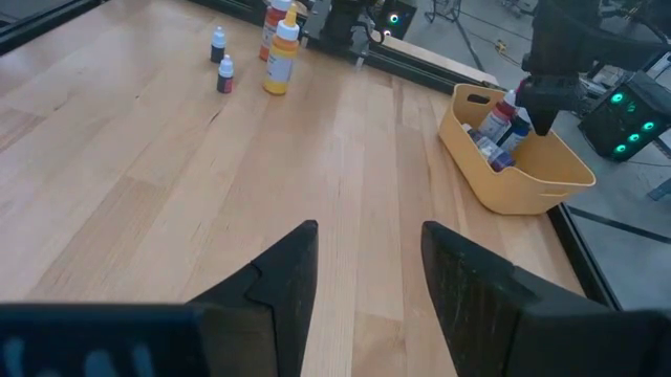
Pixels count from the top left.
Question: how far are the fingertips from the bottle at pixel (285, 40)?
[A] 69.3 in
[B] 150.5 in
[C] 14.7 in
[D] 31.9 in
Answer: [C]

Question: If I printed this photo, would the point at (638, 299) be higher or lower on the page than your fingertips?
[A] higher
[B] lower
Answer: [B]

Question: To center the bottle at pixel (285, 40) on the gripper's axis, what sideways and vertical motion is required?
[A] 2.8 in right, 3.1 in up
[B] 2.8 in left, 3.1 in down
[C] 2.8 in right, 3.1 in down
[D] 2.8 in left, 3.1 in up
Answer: [D]

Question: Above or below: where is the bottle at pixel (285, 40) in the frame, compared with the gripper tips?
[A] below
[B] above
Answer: [B]

